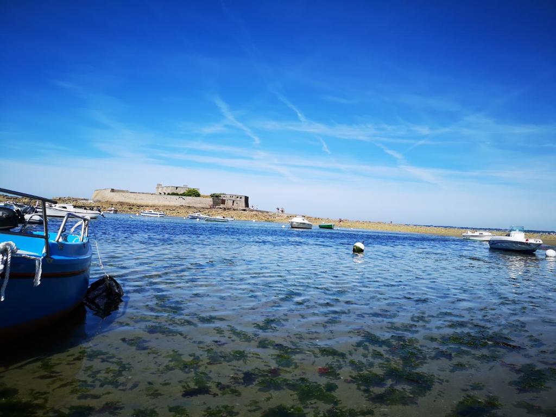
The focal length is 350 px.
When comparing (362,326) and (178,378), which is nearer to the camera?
(178,378)

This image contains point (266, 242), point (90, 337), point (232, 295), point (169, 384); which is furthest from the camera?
point (266, 242)

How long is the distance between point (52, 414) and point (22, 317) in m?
2.39

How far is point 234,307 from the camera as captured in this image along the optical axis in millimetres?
9445

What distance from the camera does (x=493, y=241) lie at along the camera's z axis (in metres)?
37.3

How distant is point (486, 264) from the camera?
24297 mm

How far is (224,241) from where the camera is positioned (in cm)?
2948

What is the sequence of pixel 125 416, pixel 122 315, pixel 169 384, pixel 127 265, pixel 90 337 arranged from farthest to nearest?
pixel 127 265 > pixel 122 315 > pixel 90 337 > pixel 169 384 > pixel 125 416

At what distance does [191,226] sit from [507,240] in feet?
132

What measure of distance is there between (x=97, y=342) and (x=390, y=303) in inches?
324

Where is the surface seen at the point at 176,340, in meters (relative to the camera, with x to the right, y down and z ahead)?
(-2.01, 2.61, 6.97)

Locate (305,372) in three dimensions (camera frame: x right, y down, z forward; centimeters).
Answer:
(46, 275, 591)

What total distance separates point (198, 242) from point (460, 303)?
20130 mm

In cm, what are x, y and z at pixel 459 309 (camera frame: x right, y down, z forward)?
(556, 310, 1078)

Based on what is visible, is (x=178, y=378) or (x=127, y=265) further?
(x=127, y=265)

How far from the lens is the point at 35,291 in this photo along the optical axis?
613 centimetres

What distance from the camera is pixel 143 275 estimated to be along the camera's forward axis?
13.0 m

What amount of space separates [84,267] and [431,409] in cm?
756

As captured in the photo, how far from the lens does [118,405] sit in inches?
181

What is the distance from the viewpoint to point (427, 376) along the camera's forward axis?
6.02m

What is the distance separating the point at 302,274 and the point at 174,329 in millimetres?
8612

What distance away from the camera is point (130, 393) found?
493cm

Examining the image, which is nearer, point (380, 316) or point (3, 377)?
point (3, 377)
